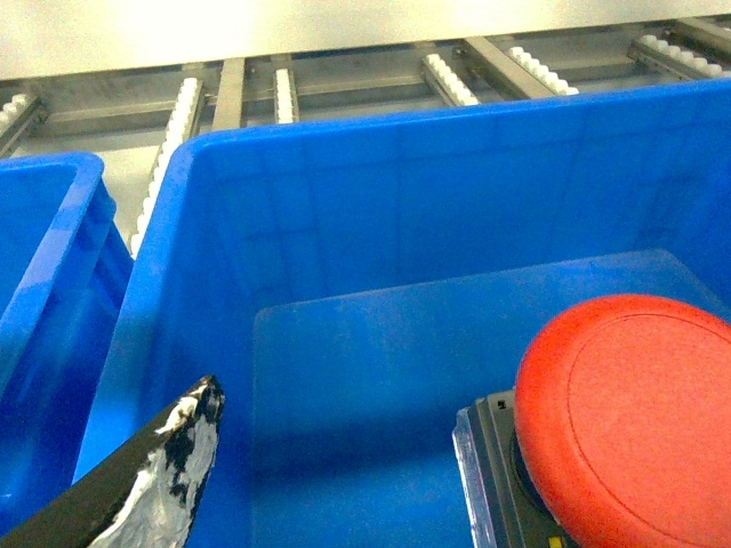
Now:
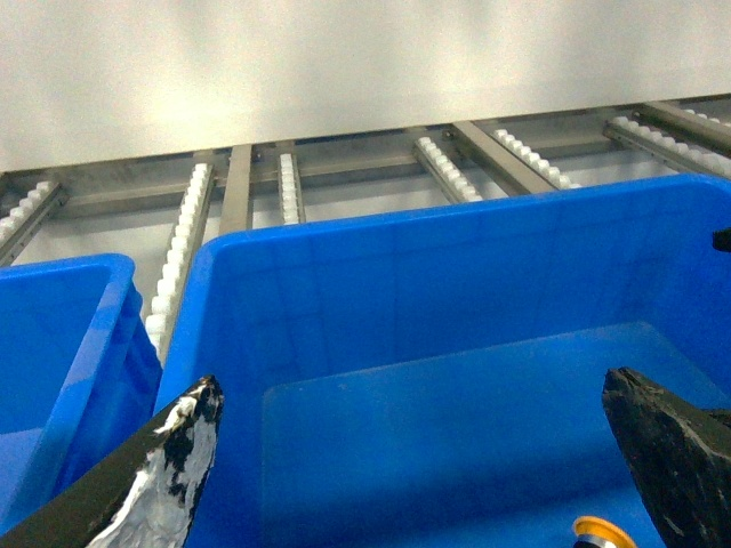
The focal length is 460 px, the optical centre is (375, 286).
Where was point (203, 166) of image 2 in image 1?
[193, 81]
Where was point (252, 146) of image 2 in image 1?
[246, 60]
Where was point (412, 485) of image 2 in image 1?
[411, 410]
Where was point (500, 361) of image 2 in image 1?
[508, 287]
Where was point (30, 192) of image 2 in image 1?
[5, 105]
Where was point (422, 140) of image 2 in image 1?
[430, 58]
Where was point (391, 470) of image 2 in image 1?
[389, 395]
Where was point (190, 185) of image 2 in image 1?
[178, 101]
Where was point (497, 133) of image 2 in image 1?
[512, 50]
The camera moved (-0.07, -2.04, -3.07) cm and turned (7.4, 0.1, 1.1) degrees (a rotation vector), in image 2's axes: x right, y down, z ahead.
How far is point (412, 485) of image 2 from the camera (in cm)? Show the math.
Same point in image 1: (411, 410)
Lens distortion: small
Without the rotation = (411, 410) rotated by (-7.4, -0.1, -1.1) degrees = (415, 476)
Disparity in y = 476 - 485 = -9 px, too small to triangulate
Depth by eye ≈ 35.2 cm
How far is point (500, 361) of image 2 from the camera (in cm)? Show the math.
Same point in image 1: (508, 287)
Lens distortion: small
Without the rotation = (508, 287) rotated by (-7.4, -0.1, -1.1) degrees = (509, 344)
Disparity in y = 344 - 361 = -17 px
Pixels from centre = 344 - 286 = 58 px
Depth = (focal length × move down - pixels from centre × move ahead) / disparity = (460 × (-2.04) - 58 × (-3.07)) / (-17) = (-938.4 - (-178.06)) / (-17) = -760.34 / (-17) = 44.7 cm
